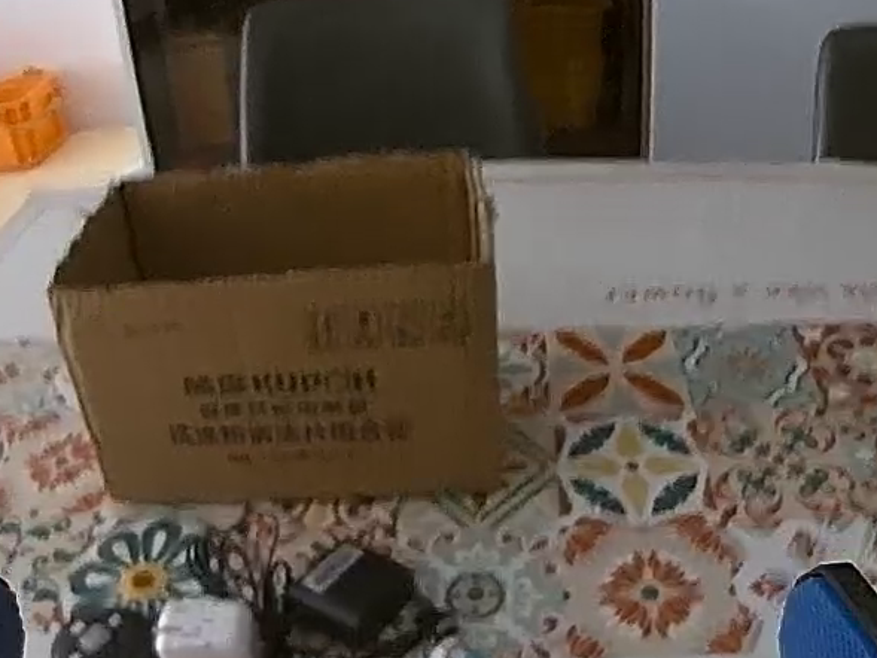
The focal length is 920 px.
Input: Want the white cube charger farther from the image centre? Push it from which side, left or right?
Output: right
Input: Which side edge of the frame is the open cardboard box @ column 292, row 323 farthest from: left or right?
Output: right
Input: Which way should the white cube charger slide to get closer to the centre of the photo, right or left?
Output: right
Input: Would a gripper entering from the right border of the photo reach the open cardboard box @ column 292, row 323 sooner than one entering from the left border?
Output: no
